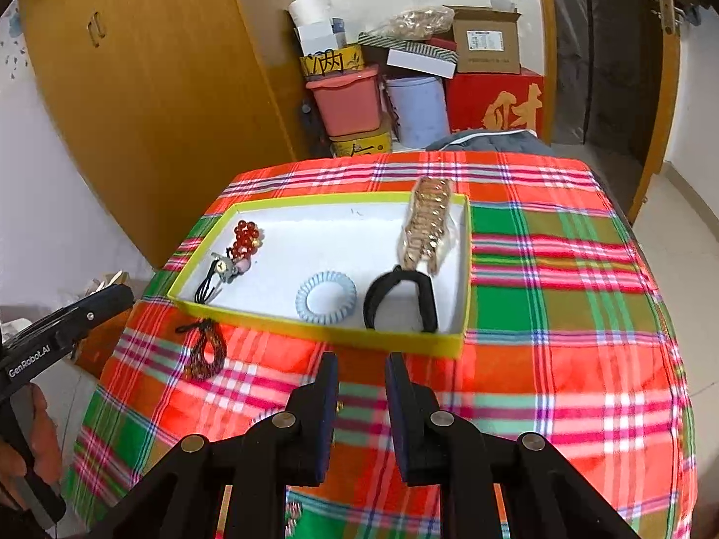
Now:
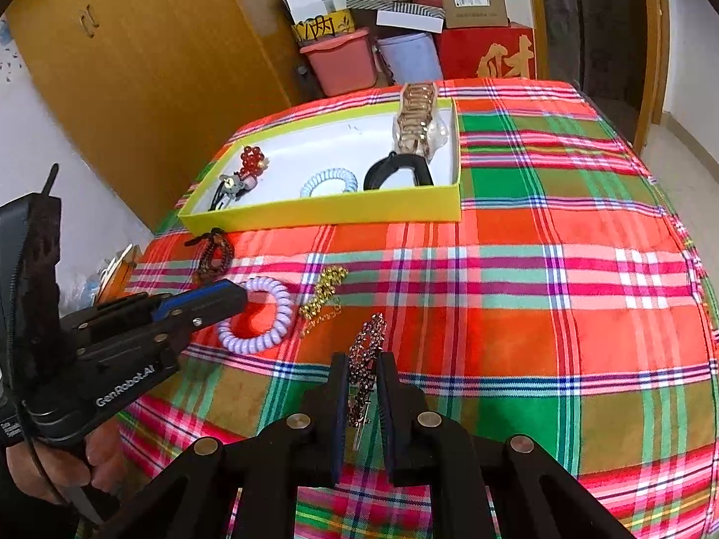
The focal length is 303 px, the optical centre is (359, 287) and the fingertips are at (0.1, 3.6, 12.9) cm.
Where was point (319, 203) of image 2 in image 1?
[317, 327]
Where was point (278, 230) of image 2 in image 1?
[272, 336]
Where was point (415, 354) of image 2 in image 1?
[401, 498]
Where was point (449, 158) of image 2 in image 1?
[455, 271]
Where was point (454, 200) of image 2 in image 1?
[456, 347]
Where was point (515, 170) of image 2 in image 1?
[522, 291]
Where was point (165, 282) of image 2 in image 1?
[156, 361]
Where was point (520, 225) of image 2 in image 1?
[519, 368]
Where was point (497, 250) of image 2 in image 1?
[492, 400]
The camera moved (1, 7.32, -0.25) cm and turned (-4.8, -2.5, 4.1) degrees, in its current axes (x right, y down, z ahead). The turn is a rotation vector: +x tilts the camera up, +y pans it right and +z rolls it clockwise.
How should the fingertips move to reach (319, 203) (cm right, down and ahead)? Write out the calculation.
In image 1: (317, 327)
Lens distortion: small
Without the rotation = (317, 327) rotated by (4.8, 2.5, -4.1) degrees = (333, 304)
Parallax in y = 304 - 203 = 101 px
Pixels from centre = 304 - 287 = 17 px
Depth = (focal length × move down - pixels from centre × move ahead) / parallax = (303 × 7.32 - 17 × (-0.25)) / 101 = (2217.96 - (-4.25)) / 101 = 2222.21 / 101 = 22.0 cm
Right of the camera ≈ -3.0 cm
Down from the camera ≈ -6.4 cm
From the fingertips = (right, down, depth) - fingertips = (-3.0, -6.4, 22.0) - (0.1, 3.6, 12.9) = (-3.1, -10.0, 9.1) cm
Would the fingertips close on that exact spot? no
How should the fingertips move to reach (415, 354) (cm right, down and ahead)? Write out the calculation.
In image 1: (401, 498)
Lens distortion: too large to triangulate
Depth by eye ≈ 15.6 cm
Right of the camera = (x - centre x) × depth / focal length = (415 - 359) × 15.6 / 303 = 2.9 cm
Down from the camera = (y - centre y) × depth / focal length = (354 - 287) × 15.6 / 303 = 3.4 cm
From the fingertips = (right, down, depth) - fingertips = (2.9, 3.4, 15.6) - (0.1, 3.6, 12.9) = (2.8, -0.2, 2.7) cm
Would the fingertips close on that exact spot? no
